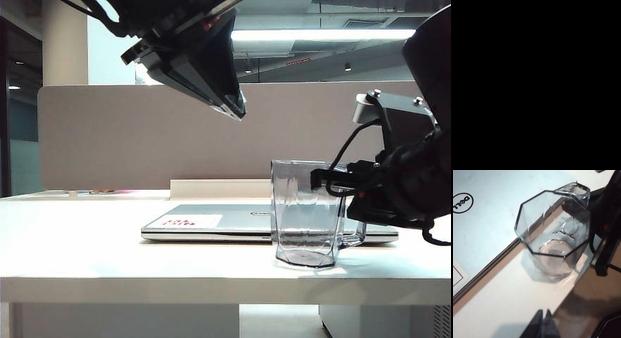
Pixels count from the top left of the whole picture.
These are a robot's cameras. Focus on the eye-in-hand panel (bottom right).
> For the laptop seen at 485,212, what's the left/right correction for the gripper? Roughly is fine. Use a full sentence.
Laterally, the laptop seen at 485,212 lies away from the gripper tips by 113 millimeters to the left.
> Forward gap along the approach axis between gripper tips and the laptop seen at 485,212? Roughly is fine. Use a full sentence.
The forward distance from the fingertips along the tool axis to the laptop seen at 485,212 is 204 millimeters.
